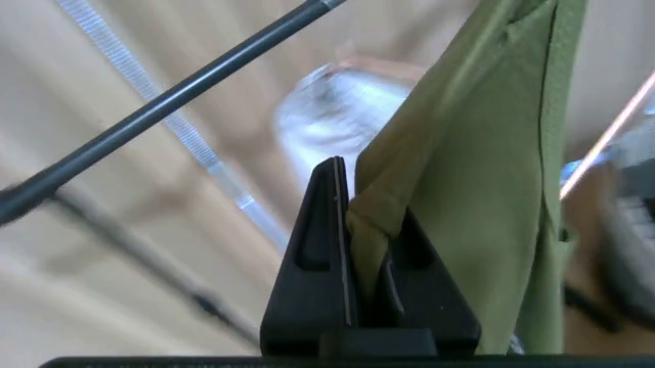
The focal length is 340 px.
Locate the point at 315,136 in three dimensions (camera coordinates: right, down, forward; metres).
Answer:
(-0.010, -0.068, 0.468)

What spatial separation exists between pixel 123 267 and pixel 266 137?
42.9 centimetres

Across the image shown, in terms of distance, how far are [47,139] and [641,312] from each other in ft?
4.610

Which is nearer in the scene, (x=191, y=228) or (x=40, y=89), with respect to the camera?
(x=40, y=89)

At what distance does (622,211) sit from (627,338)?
0.386 meters

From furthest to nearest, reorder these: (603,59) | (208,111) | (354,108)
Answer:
(603,59), (208,111), (354,108)

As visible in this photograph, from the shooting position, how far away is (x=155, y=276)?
0.767 m

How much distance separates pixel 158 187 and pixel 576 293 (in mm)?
1192

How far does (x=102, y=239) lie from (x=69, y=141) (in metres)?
0.217

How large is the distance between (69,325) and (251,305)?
42.4 centimetres

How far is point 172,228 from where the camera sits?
706 millimetres

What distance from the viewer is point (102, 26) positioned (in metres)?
0.462

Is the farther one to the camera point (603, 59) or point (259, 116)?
point (603, 59)

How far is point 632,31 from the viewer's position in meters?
0.893

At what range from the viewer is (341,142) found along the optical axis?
462 mm

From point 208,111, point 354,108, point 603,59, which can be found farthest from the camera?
point 603,59

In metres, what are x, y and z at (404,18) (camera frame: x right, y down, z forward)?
(0.160, -0.323, 0.645)

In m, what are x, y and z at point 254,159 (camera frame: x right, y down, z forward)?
(-0.138, -0.050, 0.675)

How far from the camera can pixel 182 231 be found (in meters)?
0.721

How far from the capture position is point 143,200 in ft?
2.127

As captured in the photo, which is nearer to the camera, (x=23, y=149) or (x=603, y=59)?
(x=23, y=149)

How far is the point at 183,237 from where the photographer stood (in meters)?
0.731

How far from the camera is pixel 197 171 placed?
63.0 centimetres
